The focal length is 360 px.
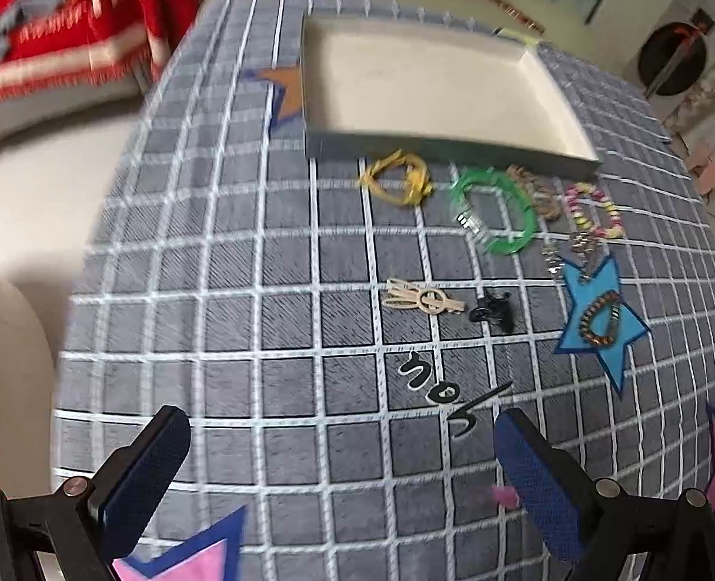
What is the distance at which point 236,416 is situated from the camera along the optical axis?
0.693ft

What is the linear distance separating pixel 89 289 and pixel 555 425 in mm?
372

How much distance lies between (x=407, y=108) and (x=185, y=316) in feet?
0.862

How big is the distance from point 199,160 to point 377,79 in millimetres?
190

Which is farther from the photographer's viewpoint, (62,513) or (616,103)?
(616,103)

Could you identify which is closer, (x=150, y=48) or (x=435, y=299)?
(x=435, y=299)

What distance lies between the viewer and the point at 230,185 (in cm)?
26.6

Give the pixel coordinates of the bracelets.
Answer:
(497,209)

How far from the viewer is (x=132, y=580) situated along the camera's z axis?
0.157 metres

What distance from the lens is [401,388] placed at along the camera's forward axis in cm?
22.9

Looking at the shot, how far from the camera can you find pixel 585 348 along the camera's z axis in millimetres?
253

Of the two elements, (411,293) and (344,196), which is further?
(344,196)

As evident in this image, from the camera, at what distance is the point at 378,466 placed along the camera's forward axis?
0.689ft

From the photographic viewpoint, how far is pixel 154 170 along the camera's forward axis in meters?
0.266

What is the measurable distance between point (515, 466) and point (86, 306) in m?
0.289

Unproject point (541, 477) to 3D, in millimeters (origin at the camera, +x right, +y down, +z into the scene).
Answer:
(48, 47, 76)

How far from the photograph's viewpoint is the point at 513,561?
0.192m

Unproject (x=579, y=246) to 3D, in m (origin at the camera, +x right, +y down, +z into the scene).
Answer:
(0.202, -0.041, 0.285)
